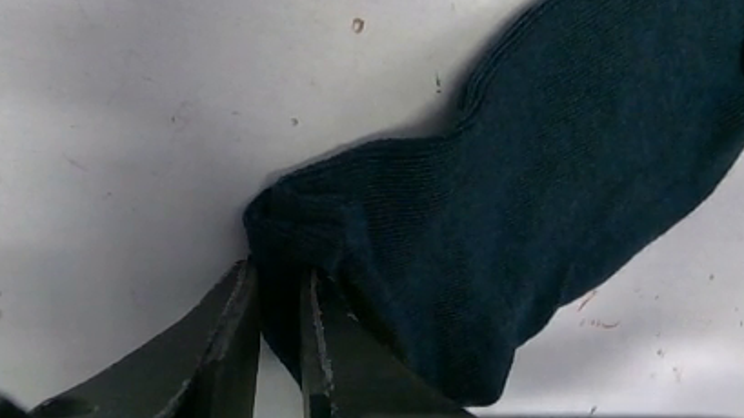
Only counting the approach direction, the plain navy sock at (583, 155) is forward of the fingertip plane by 40 mm.
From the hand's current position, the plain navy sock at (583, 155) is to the right.
